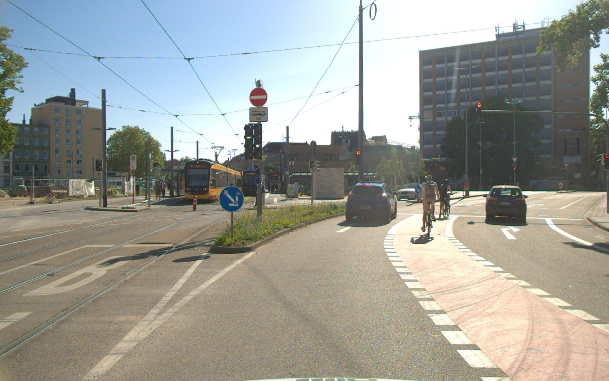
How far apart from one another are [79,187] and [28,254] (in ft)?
143

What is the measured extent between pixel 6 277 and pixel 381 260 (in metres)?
6.77

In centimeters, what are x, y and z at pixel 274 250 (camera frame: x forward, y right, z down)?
(1183, -81, 138)

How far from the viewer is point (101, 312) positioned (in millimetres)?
6204

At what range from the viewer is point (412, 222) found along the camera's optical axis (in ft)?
68.8

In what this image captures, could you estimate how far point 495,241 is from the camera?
46.8ft

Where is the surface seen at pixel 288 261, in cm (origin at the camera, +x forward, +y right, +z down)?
(1032, -43, 141)

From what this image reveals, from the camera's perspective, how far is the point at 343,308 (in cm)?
651

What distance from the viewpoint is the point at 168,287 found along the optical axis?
7700mm

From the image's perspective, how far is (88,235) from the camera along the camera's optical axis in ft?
51.4

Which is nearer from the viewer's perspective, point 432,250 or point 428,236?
point 432,250

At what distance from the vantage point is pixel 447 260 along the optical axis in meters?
10.7

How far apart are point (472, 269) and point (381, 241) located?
4.57 m

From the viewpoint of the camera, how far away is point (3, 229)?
18.9 meters

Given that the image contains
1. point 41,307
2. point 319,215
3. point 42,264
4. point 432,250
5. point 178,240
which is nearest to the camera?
point 41,307

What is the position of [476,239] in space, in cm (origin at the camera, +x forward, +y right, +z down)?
(1481, 483, 144)

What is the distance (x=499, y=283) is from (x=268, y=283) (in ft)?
12.2

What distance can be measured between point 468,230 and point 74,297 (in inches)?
528

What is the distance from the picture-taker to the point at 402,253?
11.5 metres

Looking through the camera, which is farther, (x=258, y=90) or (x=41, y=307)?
(x=258, y=90)

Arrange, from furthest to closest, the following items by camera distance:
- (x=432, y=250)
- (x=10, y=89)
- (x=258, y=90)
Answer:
(x=10, y=89), (x=258, y=90), (x=432, y=250)

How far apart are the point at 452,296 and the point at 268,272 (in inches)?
130

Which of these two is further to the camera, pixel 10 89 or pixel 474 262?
pixel 10 89
